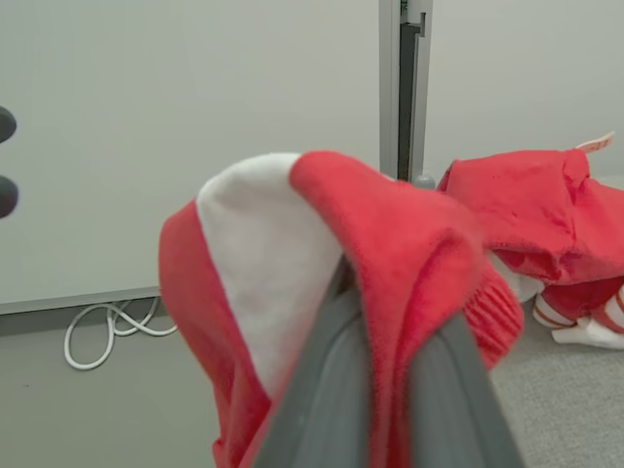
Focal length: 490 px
Input: From where the camera stands, is point (76,141) or the cloth near (377,221) closer?
(A) the cloth near (377,221)
(B) point (76,141)
Output: A
Input: what's the real distance the cloth near (377,221) to point (91,262)
(A) 1.743 m
(B) 0.408 m
(C) 0.843 m
Output: C
Input: What's farther from the viewpoint: point (486,124) or point (570,430)?
(A) point (570,430)
(B) point (486,124)
Output: B
Input: What's the difference between how far point (91,262) is and how far point (294,449) is from the camera?
(A) 0.781 m
(B) 1.634 m
Output: A
Input: How far do you reckon point (156,129) is from point (486,124)?
(A) 1.081 m
(B) 0.109 m
(C) 0.233 m
(D) 0.502 m
Output: D
